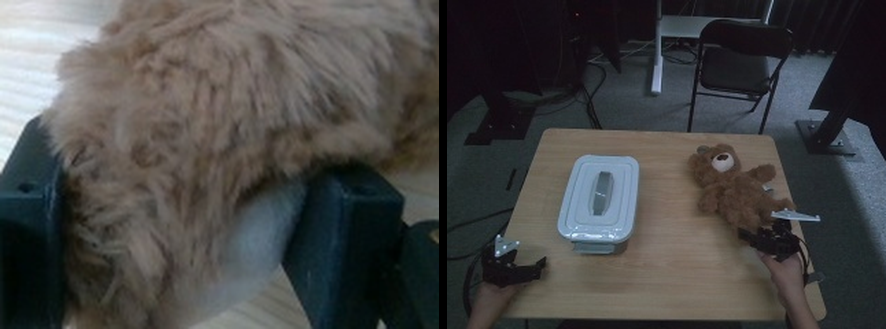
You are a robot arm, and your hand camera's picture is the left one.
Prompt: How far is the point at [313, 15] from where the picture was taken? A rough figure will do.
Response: 4 in

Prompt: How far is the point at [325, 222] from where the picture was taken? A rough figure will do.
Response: 3 in

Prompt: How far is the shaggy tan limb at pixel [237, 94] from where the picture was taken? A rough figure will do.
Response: 3 in

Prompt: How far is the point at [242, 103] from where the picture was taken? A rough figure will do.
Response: 3 in

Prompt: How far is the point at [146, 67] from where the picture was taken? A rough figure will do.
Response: 3 in

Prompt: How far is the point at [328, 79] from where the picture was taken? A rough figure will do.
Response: 4 in

